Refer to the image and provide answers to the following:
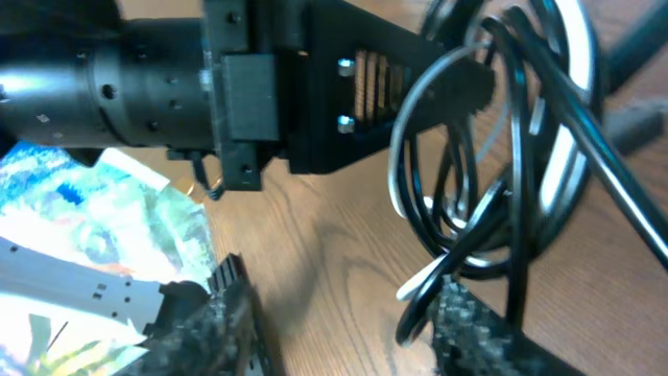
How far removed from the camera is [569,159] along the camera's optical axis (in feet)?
0.280

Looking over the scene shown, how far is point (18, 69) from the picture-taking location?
12.8 centimetres

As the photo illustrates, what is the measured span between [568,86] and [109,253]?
43.61 inches

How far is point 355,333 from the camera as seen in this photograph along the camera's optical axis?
0.405m

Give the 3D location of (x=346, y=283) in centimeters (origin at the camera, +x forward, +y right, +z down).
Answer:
(45.6, 2.0, 13.1)

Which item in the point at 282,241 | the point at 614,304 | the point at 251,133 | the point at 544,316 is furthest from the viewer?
the point at 282,241

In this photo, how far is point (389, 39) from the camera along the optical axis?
4.88 inches

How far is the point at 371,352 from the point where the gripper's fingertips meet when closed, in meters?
0.325

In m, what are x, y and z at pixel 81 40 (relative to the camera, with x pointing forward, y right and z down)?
(0.129, -0.096, -0.056)

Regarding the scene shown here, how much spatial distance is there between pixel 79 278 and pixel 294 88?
358 mm

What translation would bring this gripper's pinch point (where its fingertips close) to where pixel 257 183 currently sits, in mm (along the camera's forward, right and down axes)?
(19, -24, -36)

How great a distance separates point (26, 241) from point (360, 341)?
901 mm

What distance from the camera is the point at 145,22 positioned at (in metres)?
0.134

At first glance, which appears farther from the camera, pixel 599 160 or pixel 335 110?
pixel 335 110

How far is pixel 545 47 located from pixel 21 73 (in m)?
0.182

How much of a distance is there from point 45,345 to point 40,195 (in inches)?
20.43

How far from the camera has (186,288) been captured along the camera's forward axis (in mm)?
421

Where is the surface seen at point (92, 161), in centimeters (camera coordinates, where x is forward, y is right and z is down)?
(17.1, -12.2, -1.3)

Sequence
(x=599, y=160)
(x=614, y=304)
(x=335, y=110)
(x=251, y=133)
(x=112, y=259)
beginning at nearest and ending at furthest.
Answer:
1. (x=599, y=160)
2. (x=251, y=133)
3. (x=335, y=110)
4. (x=614, y=304)
5. (x=112, y=259)

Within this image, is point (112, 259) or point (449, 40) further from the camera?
point (112, 259)

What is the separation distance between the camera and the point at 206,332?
6.8 centimetres

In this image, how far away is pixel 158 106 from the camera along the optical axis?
12.9cm

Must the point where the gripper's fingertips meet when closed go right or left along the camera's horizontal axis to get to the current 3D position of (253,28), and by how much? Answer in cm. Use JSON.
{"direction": "left", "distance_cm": 2.3}

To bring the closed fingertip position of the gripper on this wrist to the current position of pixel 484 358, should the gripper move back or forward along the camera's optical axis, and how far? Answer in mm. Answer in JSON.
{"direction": "back", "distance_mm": 31}

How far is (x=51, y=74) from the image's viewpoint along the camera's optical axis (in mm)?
128

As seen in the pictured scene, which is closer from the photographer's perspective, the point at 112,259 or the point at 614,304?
the point at 614,304

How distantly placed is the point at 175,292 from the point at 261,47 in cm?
38.9
